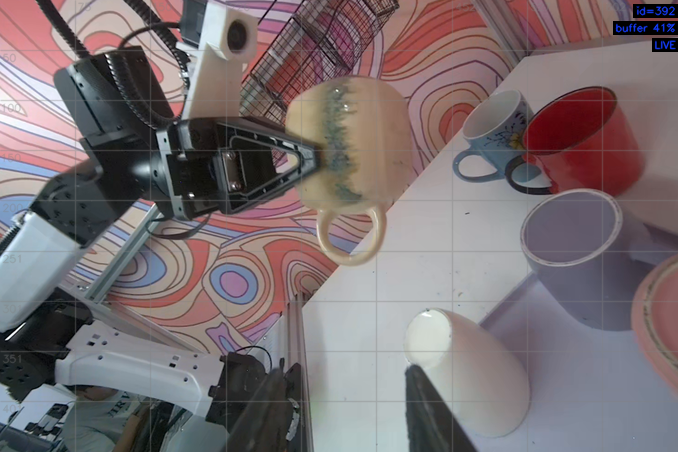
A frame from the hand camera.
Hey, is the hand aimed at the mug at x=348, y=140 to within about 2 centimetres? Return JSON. {"result": false}
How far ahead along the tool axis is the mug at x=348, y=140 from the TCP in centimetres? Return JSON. {"result_cm": 14.0}
